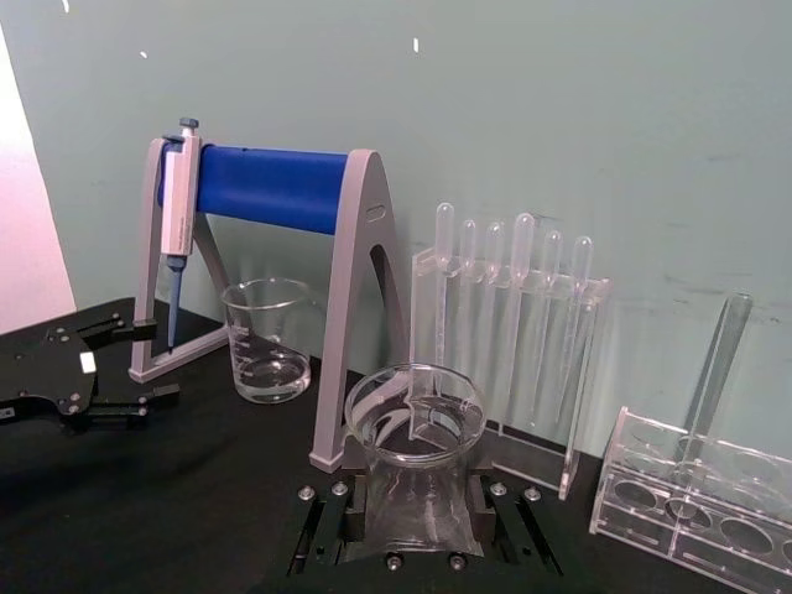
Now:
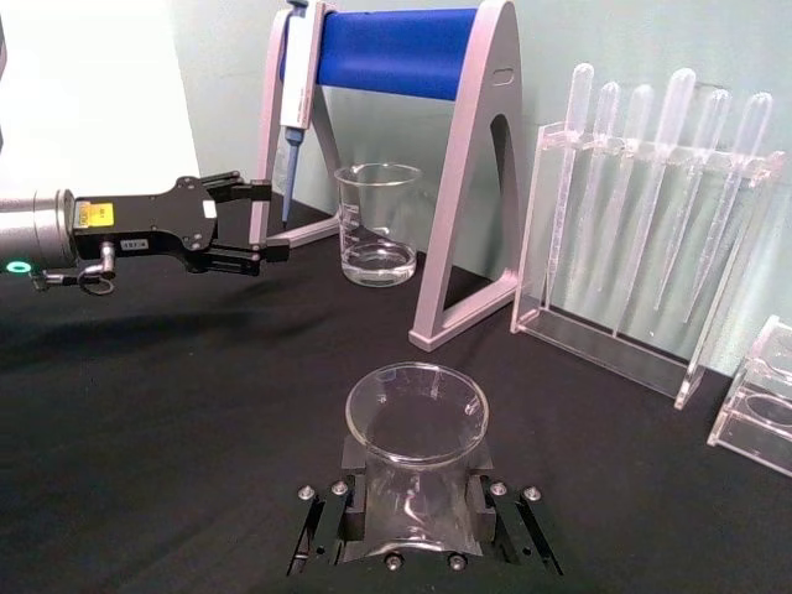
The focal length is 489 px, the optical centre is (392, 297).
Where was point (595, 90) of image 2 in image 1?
[457, 225]
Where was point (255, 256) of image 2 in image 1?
[142, 410]
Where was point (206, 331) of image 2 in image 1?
[85, 483]
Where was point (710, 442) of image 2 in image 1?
[592, 531]
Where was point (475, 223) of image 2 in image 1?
[365, 330]
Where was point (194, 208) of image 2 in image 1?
[70, 363]
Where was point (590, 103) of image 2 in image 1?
[454, 235]
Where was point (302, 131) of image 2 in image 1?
[185, 257]
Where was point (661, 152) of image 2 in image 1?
[516, 279]
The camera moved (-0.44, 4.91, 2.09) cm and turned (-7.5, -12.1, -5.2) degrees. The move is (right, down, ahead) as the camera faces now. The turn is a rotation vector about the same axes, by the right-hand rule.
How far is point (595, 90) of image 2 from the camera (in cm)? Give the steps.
In image 1: (457, 225)
Lens distortion: small
Without the rotation = (457, 225) rotated by (7.5, 12.1, 5.2) degrees = (580, 164)
Disparity in y = 164 - 90 = 74 px
Pixels from centre = 164 - 297 = -133 px
Depth = (focal length · move down - pixels from centre · move ahead) / disparity = (489 · 4.91 - (-133) · 2.09) / 74 = (2400.99 - (-277.97)) / 74 = 2678.96 / 74 = 36.2 cm
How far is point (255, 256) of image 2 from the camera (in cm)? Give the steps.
In image 1: (142, 410)
Lens distortion: small
Without the rotation = (142, 410) rotated by (7.5, 12.1, 5.2) degrees = (259, 322)
Disparity in y = 322 - 256 = 66 px
Pixels from centre = 322 - 297 = 25 px
Depth = (focal length · move down - pixels from centre · move ahead) / disparity = (489 · 4.91 - 25 · 2.09) / 66 = (2400.99 - 52.25) / 66 = 2348.74 / 66 = 35.6 cm
